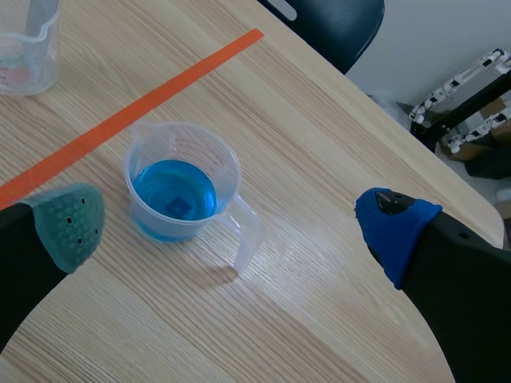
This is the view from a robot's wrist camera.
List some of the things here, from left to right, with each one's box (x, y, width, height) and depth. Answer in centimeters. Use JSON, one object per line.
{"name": "clear plastic measuring cup", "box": [0, 0, 59, 95], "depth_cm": 30.4}
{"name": "orange tape strip", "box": [0, 29, 263, 179], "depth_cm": 30.1}
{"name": "clear plastic measuring cup", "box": [125, 122, 139, 152], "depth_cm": 27.0}
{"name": "dark blue chair", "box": [259, 0, 126, 73], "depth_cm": 60.1}

